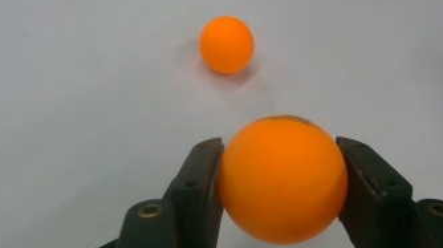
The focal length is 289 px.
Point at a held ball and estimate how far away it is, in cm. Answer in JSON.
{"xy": [284, 179], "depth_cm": 6.7}
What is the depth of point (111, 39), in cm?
21.8
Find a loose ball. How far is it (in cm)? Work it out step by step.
Position in the image: (227, 44)
Opposite edges: (226, 16), (226, 74)
Span in pixels = 74 - 16 = 58 px
Physical span ≈ 3.9 cm
Depth = focal length · physical span / span in pixels = 289 · 3.9 / 58 = 19.4 cm
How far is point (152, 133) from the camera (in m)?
0.18
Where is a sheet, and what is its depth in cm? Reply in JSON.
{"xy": [69, 117], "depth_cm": 17.9}
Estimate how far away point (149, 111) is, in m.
0.19
